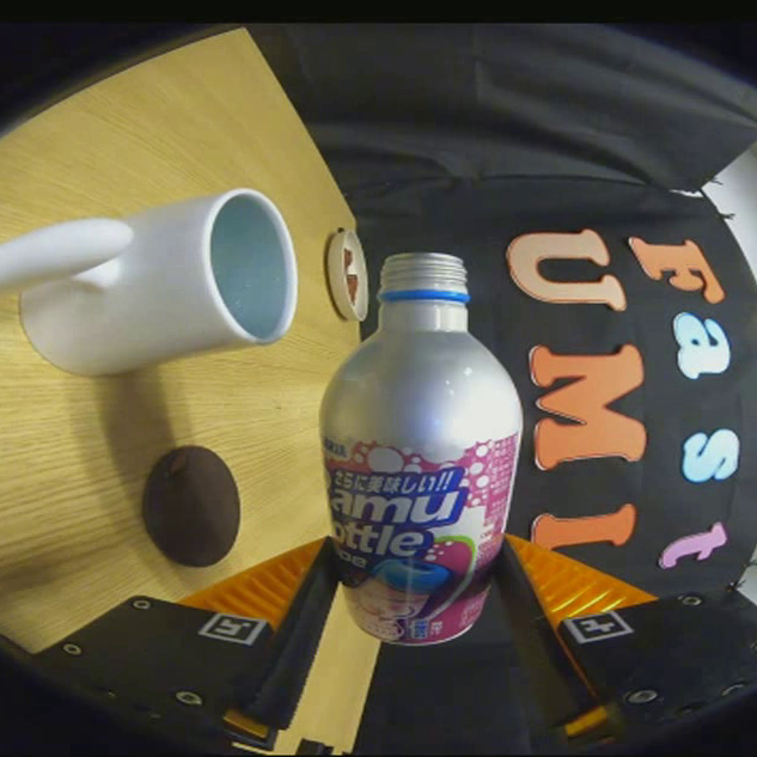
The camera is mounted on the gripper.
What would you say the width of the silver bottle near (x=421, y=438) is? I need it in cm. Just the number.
5.8
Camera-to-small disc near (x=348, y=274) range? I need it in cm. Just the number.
62.2
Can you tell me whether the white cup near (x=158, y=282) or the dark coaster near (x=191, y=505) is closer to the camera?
white cup
